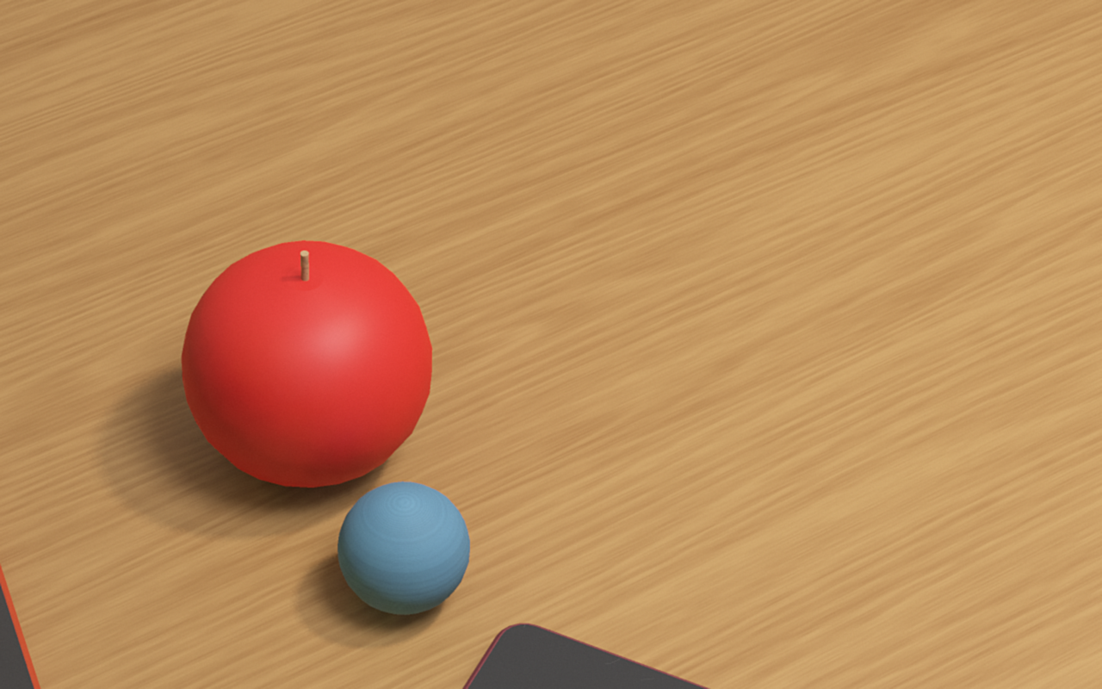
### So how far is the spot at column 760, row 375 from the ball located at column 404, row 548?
163mm

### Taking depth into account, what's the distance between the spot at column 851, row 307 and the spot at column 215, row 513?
228mm

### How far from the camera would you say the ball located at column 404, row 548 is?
973mm

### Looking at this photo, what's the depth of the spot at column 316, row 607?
1001mm

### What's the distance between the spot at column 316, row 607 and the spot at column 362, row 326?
86mm

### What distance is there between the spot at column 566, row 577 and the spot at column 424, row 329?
88mm

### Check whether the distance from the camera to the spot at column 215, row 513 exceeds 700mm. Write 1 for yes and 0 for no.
1

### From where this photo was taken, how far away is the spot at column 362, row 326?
996mm

